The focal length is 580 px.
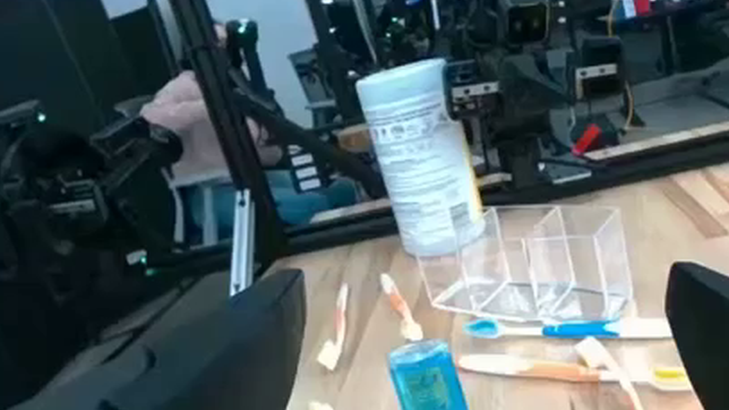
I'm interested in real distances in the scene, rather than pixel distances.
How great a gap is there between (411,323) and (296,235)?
1.267ft

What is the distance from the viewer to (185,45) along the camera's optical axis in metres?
0.77

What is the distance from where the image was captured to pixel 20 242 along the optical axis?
721mm

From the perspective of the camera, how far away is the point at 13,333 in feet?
7.91

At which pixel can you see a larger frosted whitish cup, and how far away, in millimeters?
(421, 158), 636 millimeters

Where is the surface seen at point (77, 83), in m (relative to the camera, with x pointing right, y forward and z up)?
(-1.457, 3.212, 0.630)

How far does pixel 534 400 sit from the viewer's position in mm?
381

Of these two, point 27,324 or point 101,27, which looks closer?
point 27,324

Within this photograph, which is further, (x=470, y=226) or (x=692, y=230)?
(x=470, y=226)

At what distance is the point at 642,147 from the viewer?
2.563ft

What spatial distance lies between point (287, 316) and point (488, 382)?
353mm

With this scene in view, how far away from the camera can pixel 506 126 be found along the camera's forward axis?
710 mm

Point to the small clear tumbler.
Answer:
(541, 262)

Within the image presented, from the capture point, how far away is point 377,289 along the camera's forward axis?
0.64 meters

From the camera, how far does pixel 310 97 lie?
11.947 ft

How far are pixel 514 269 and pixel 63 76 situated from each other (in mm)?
3090

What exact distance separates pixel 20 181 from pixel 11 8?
2.65 meters

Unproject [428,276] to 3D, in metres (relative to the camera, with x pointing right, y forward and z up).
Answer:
(0.071, 0.624, -0.076)

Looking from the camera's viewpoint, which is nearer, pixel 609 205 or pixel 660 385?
pixel 660 385
